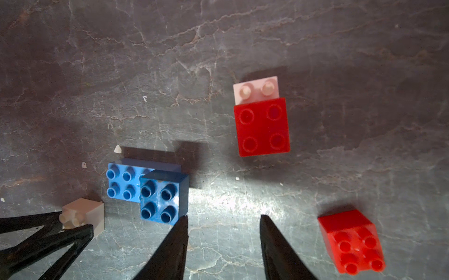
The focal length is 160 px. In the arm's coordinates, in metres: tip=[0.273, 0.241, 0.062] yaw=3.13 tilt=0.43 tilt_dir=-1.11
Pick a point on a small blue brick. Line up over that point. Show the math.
Small blue brick: pixel (164, 194)
Spot straight below the gripper: (234, 190)
Error right in the picture ≈ -0.046 m
Error up in the picture ≈ 0.009 m, after correcting for the viewing angle (in raw pixels, the point is below the landing spot)
Picture right, in the arm's axes = (cos(yaw), sin(yaw)) = (cos(3.13), sin(3.13)) = (-1.000, 0.012)
Picture up, in the arm's axes = (-sin(yaw), cos(yaw)) = (-0.012, -1.000)
Move = error right * picture right + error up * picture up = -0.046 * (-1.000, 0.012) + 0.009 * (-0.012, -1.000) = (0.046, -0.010) m
New position = tip + move = (0.273, 0.241) + (0.046, -0.010) = (0.319, 0.231) m
Distance to move = sqrt(0.046^2 + (-0.010)^2) = 0.047 m
Lined up before the move (within 0.02 m)? 0.047 >= 0.02, so no
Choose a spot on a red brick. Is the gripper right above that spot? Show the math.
Red brick: pixel (262, 127)
Spot straight below the gripper: (234, 190)
Error right in the picture ≈ 0.022 m
Error up in the picture ≈ 0.055 m
Picture right, in the arm's axes = (cos(yaw), sin(yaw)) = (cos(3.13), sin(3.13)) = (-1.000, 0.012)
Picture up, in the arm's axes = (-sin(yaw), cos(yaw)) = (-0.012, -1.000)
Move = error right * picture right + error up * picture up = 0.022 * (-1.000, 0.012) + 0.055 * (-0.012, -1.000) = (-0.023, -0.055) m
New position = tip + move = (0.273, 0.241) + (-0.023, -0.055) = (0.250, 0.186) m
Distance to move = sqrt((-0.023)^2 + (-0.055)^2) = 0.060 m
Lined up (within 0.02 m)? 0.060 >= 0.02, so no
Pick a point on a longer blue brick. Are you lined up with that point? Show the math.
Longer blue brick: pixel (121, 180)
Spot straight below the gripper: (234, 190)
Error right in the picture ≈ -0.099 m
Error up in the picture ≈ 0.009 m
Picture right, in the arm's axes = (cos(yaw), sin(yaw)) = (cos(3.13), sin(3.13)) = (-1.000, 0.012)
Picture up, in the arm's axes = (-sin(yaw), cos(yaw)) = (-0.012, -1.000)
Move = error right * picture right + error up * picture up = -0.099 * (-1.000, 0.012) + 0.009 * (-0.012, -1.000) = (0.099, -0.010) m
New position = tip + move = (0.273, 0.241) + (0.099, -0.010) = (0.372, 0.231) m
Distance to move = sqrt(0.099^2 + (-0.010)^2) = 0.100 m
Lined up (within 0.02 m)? 0.100 >= 0.02, so no
